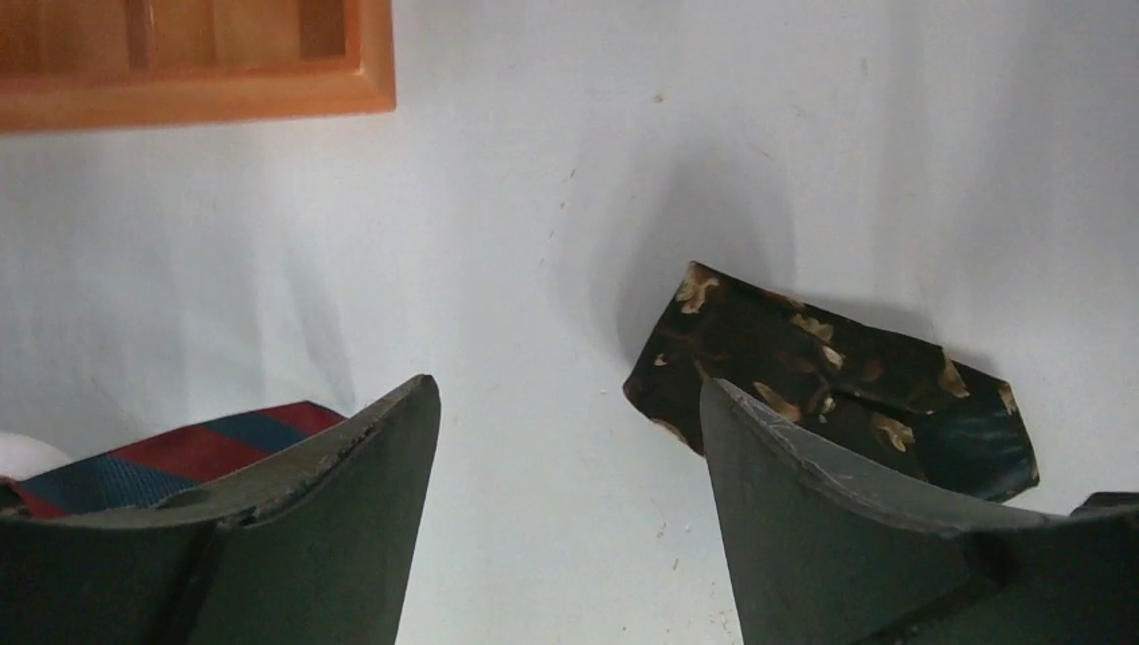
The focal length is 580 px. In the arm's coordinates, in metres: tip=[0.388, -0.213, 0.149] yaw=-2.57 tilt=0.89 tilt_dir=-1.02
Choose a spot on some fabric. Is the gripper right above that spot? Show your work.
Fabric: pixel (140, 473)
Spot straight below the gripper: (562, 362)
Gap right in the picture ~ -0.143 m
Gap up in the picture ~ -0.032 m
Picture right, in the arm's axes = (cos(yaw), sin(yaw)) = (cos(-2.57), sin(-2.57)) = (-0.841, -0.541)
Picture up, in the arm's axes = (-sin(yaw), cos(yaw)) = (0.541, -0.841)
Move = gap right * picture right + gap up * picture up = -0.143 * (-0.841, -0.541) + (-0.032) * (0.541, -0.841) = (0.103, 0.104) m
New position = tip + move = (0.388, -0.213) + (0.103, 0.104) = (0.491, -0.109) m
Distance to move = sqrt(0.103**2 + 0.104**2) = 0.146 m
Lined up (within 0.02 m)? 0.146 >= 0.02, so no
